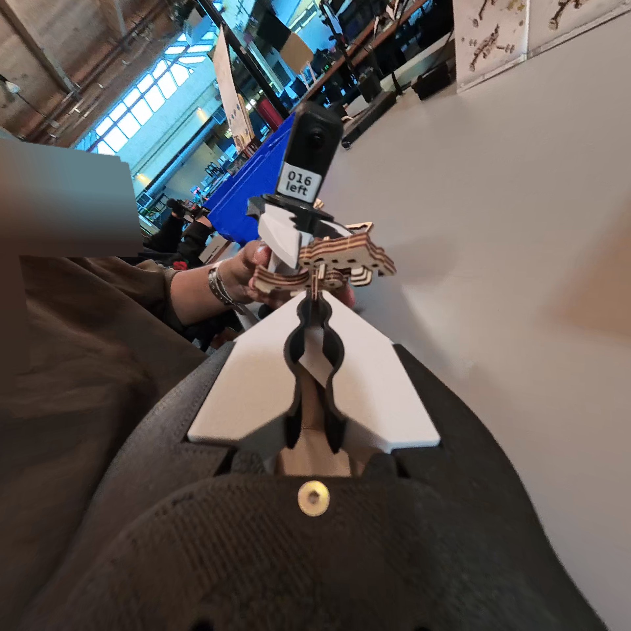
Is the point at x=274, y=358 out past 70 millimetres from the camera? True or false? True.
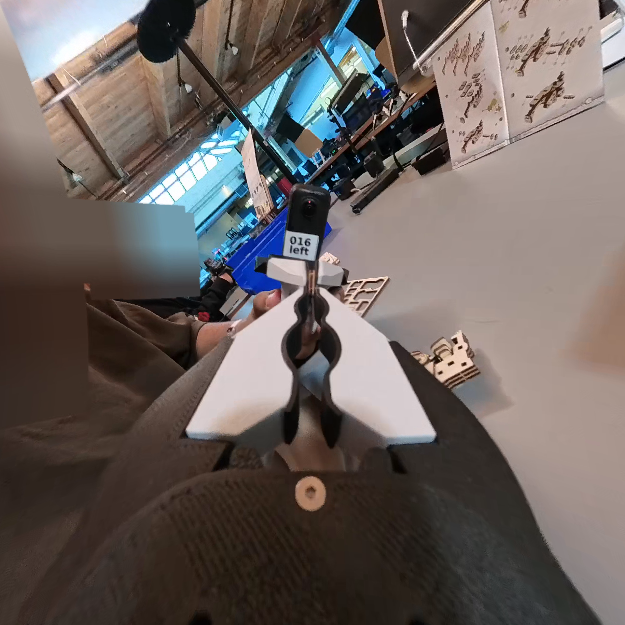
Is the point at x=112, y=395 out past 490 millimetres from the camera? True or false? False.
